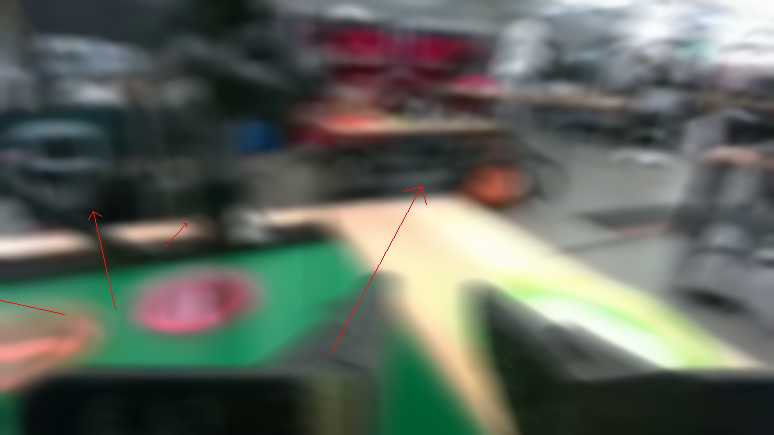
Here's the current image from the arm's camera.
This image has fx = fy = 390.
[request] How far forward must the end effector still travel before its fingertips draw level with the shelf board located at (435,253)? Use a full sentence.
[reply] The along-axis distance from the fingertips to the shelf board located at (435,253) works out to 255 mm.
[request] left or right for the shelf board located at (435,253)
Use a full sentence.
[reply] Relative to the gripper, the shelf board located at (435,253) is on the right.
